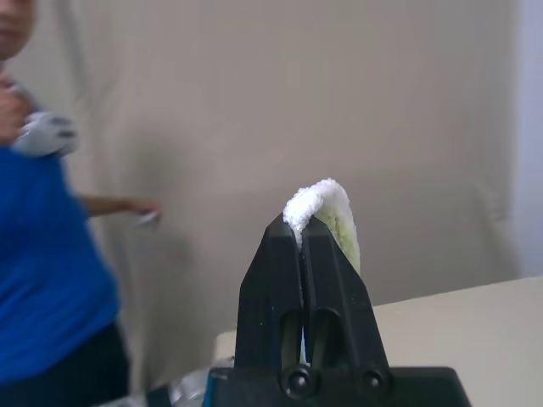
- Check whether the distance from the camera to the surface at <438, 134> is below 21 inches.
A: Yes
B: No
- B
- Distance from camera to the surface at <411, 35>: does it exceed 20 inches?
A: Yes
B: No
- A
- What's the depth of the surface at <160, 148> in this frame?
A: 14 inches
B: 24 inches
C: 41 inches
D: 71 inches
- C
- Please report the distance between the lens and the surface at <225, 186>.
A: 42 inches
B: 4 inches
C: 19 inches
D: 9 inches
- A
- Depth reading at the surface at <418, 233>?
A: 23 inches
B: 41 inches
- B
- Distance of the surface at <200, 106> from camera < 27 inches?
A: Yes
B: No
- B
- Please give distance of the surface at <161, 192> from the surface at <438, 134>.
A: 16 inches
B: 34 inches
- B
